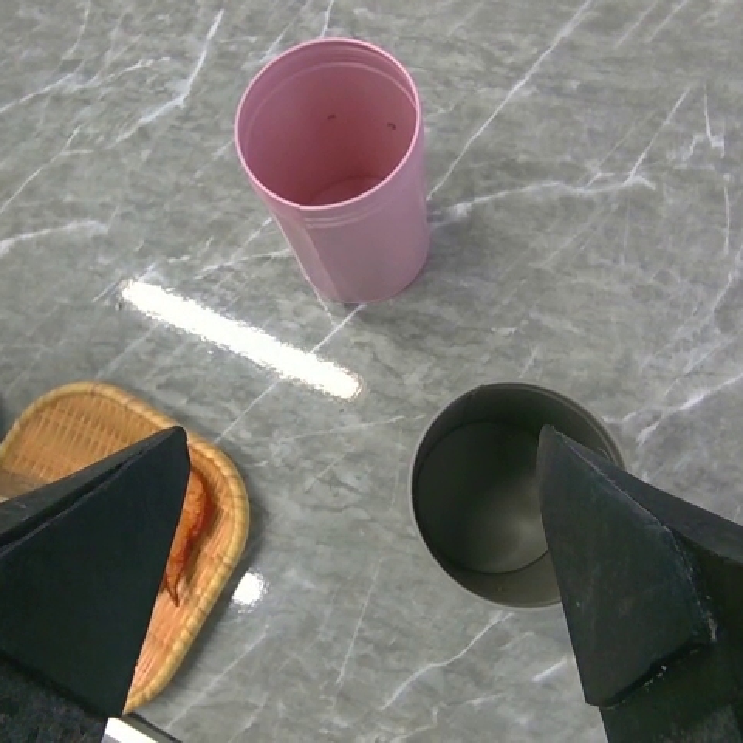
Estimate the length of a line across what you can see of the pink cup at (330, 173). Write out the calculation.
Actual size ≈ 17.4 cm
Edges: (324, 39), (337, 299)
Size in pixels = sqrt((337 - 324)^2 + (299 - 39)^2) = 260 px
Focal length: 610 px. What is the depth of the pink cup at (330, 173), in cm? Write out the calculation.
Depth = focal length * actual size / size in pixels = 610 * 17.4 / 260 = 40.8 cm
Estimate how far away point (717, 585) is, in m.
0.068
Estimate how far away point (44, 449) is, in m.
0.452
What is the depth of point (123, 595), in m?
0.113
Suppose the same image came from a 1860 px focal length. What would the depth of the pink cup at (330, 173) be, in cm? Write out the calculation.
Depth = focal length * actual size / size in pixels = 1860 * 17.4 / 260 = 124.5 cm
